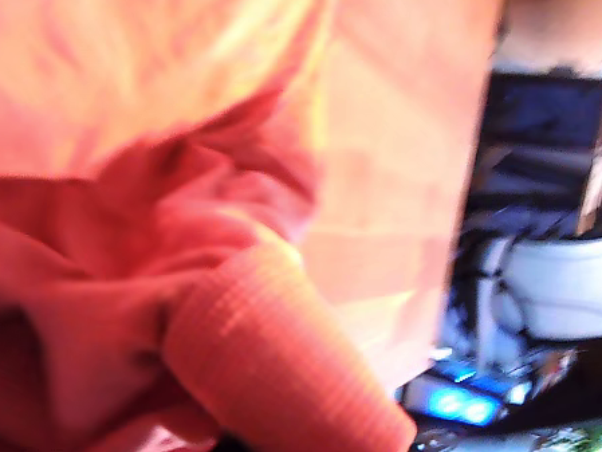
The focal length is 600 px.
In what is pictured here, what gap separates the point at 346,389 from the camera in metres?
0.09

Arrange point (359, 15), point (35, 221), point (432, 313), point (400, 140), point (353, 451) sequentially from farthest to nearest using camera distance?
point (432, 313), point (400, 140), point (359, 15), point (35, 221), point (353, 451)

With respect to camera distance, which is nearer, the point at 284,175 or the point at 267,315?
the point at 267,315

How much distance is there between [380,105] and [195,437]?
297mm

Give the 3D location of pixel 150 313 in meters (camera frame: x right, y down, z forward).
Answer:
(-0.025, 0.015, 0.100)

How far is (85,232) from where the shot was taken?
16.4 centimetres

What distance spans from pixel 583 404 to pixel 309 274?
6.05 inches

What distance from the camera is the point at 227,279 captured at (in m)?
0.09

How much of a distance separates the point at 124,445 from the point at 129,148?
0.10 metres

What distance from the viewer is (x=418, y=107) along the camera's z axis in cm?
43.8

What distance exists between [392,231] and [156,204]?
274mm

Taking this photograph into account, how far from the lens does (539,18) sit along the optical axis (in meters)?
0.75

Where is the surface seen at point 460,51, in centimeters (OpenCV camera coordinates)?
(12.9, -14.1, 50.6)

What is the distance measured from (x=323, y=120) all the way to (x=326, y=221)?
0.183ft

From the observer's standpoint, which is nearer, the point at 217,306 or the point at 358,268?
the point at 217,306

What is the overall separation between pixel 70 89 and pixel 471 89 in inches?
18.19

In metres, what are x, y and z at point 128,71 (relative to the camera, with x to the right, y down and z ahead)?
(-0.051, -0.045, 0.182)

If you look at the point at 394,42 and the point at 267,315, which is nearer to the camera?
the point at 267,315

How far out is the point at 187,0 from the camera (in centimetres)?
20.2

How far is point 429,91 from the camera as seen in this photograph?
0.46m

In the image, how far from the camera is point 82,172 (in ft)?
0.56

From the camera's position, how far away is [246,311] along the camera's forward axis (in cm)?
8.7

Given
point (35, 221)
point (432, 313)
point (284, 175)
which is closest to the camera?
point (35, 221)
